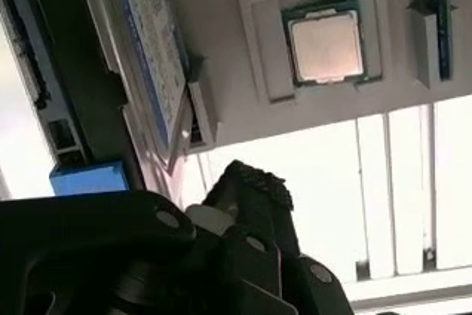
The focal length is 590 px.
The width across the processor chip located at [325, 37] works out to 3.2 cm.
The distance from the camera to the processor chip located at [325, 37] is 27.5 cm.
